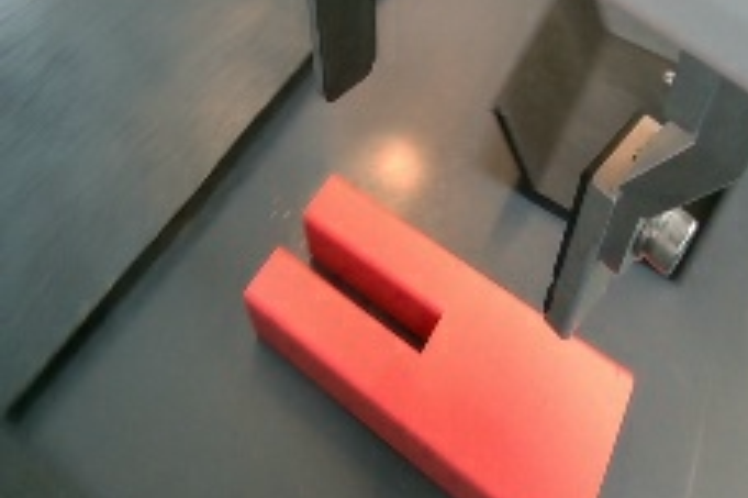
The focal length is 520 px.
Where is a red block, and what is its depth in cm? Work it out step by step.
Position in the image: (518, 420)
Edges: (310, 251), (601, 484)
Apparent span = sqrt((601 - 310)**2 + (484 - 251)**2) = 373 px
Physical span ~ 14.9 cm
Distance from the camera = focal length * physical span / apparent span = 520 * 14.9 / 373 = 20.8 cm
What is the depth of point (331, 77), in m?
0.153
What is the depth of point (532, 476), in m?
0.185
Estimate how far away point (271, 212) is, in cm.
26.9
